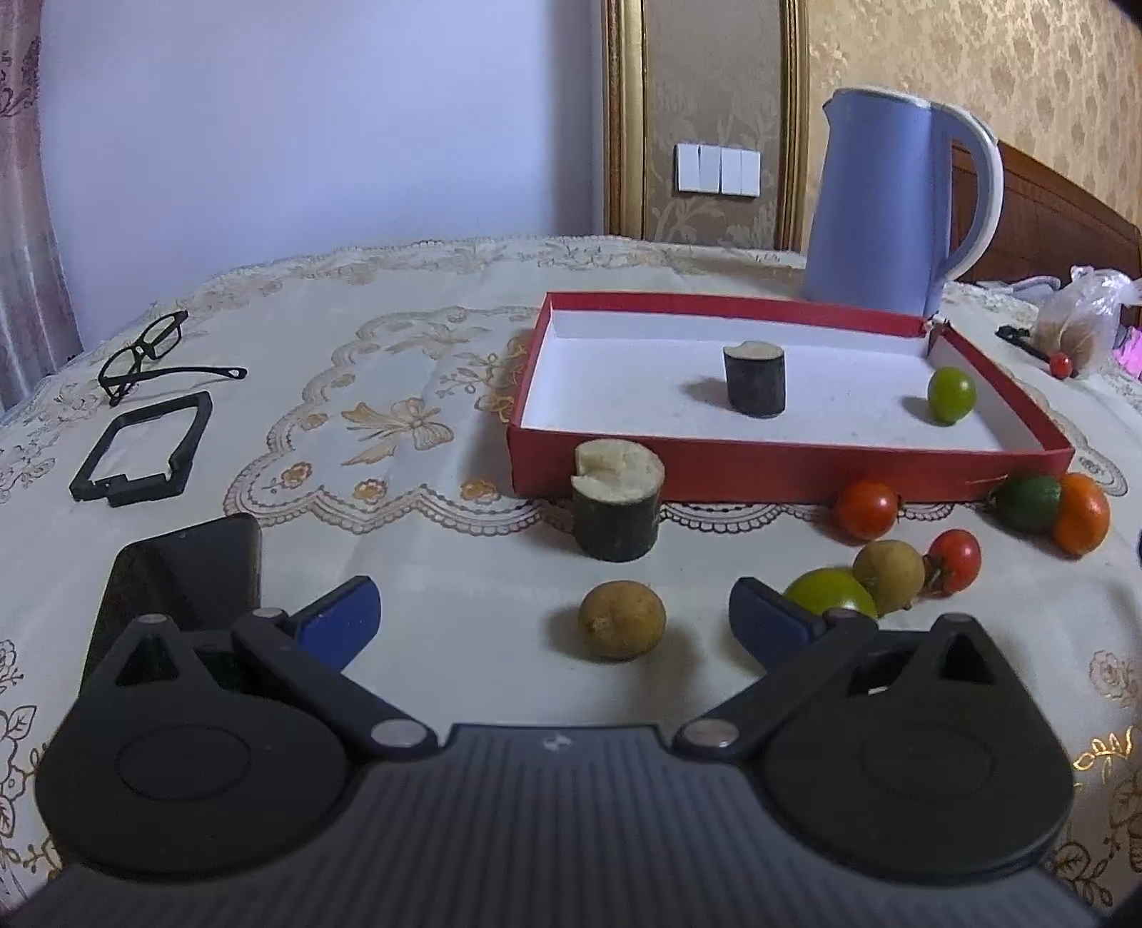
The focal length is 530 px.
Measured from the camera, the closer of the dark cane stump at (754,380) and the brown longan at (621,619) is the brown longan.
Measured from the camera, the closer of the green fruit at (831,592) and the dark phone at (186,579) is the green fruit.
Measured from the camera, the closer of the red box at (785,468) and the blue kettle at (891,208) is the red box.
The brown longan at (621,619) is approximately 26 millimeters in width.
